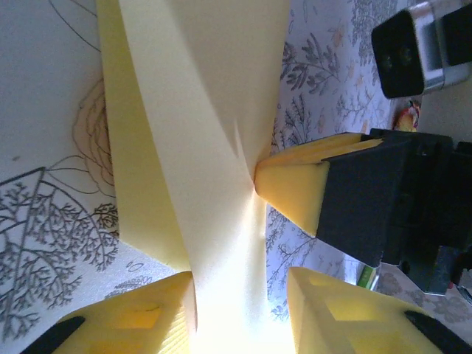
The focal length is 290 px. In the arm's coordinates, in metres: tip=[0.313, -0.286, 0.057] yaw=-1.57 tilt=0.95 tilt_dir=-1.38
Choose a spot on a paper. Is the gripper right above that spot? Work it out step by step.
Paper: at (148, 223)
Spot straight below the gripper: (164, 247)
Gap right in the image ≈ -0.006 m
Gap up in the image ≈ 0.013 m
Image right, in the arm's axes = (cos(yaw), sin(yaw)) = (cos(-1.57), sin(-1.57)) = (0.001, -1.000)
Image up, in the arm's axes = (-sin(yaw), cos(yaw)) = (1.000, 0.001)
Move = gap right · image right + gap up · image up = -0.006 · (0.001, -1.000) + 0.013 · (1.000, 0.001) = (0.013, 0.006) m
Target = tip + move = (0.313, -0.286) + (0.013, 0.006) = (0.326, -0.280) m
Distance to move = √(0.013² + 0.006²) = 0.014 m
Lined up (within 0.02 m)? 0.014 < 0.02, so yes
